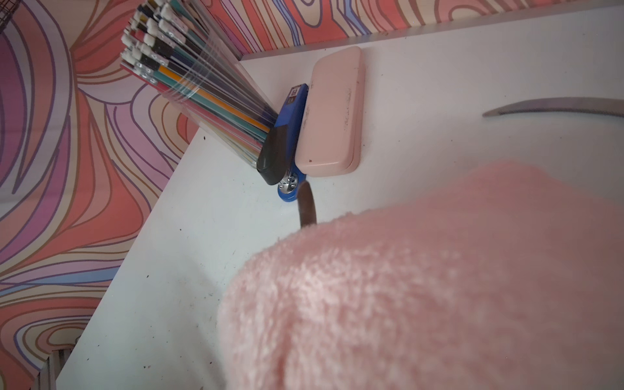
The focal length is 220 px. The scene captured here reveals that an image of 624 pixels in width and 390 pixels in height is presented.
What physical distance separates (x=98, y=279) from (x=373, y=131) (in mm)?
627

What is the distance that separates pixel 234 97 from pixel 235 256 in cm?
18.5

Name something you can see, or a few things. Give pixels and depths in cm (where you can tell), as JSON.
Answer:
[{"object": "pink rag", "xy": [422, 287]}, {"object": "pink case", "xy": [334, 111], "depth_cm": 25.2}]

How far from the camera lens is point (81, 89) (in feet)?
1.276

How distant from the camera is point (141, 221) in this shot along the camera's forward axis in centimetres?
51.5

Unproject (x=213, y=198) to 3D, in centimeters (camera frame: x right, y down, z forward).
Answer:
(-14.7, 0.6, 36.5)

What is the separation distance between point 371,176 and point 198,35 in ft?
0.687

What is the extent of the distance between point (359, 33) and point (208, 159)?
331 mm

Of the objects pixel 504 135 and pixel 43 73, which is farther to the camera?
pixel 43 73

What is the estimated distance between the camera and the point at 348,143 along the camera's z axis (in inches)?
9.05

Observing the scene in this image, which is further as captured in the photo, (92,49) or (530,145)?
(92,49)

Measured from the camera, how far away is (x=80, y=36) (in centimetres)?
37.2

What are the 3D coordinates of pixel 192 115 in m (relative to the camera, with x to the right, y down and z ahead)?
(-0.124, -0.084, 0.249)

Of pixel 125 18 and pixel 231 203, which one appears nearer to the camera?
pixel 231 203

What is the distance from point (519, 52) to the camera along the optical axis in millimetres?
205

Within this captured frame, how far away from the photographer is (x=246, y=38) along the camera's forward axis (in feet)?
1.622

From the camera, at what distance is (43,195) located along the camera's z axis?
388mm

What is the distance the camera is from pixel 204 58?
20.7cm
